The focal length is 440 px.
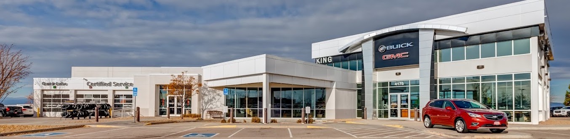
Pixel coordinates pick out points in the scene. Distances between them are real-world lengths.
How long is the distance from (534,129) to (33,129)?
2467 centimetres

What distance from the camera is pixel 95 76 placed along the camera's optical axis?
49.2 m

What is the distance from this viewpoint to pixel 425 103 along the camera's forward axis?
30.8 m

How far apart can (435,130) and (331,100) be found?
1418 centimetres

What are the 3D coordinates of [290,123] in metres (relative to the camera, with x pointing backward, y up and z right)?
(-26.45, -3.24, 0.31)

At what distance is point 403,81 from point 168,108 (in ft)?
58.1

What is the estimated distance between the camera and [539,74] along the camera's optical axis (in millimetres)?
29062

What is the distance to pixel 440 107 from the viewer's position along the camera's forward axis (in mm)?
20406

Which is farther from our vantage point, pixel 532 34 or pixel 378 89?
pixel 378 89

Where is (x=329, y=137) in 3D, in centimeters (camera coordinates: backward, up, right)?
(-1712, -263, 172)

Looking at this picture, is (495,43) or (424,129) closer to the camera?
(424,129)

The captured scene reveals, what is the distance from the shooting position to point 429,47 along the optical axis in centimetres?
3077

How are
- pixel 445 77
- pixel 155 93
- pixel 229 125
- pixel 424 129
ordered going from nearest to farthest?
pixel 424 129
pixel 229 125
pixel 445 77
pixel 155 93

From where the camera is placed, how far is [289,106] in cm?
3347

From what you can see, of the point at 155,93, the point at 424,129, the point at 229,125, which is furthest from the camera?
the point at 155,93

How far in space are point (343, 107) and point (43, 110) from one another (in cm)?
3007

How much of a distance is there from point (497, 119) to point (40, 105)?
41.7 meters

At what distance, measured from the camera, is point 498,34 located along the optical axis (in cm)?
2747

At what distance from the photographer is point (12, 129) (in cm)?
2052

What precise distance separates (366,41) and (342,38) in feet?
12.5

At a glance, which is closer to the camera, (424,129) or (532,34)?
(424,129)

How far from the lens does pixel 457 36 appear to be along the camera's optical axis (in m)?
29.4

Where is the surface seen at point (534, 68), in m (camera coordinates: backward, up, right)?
(-25.91, 0.06, 14.59)
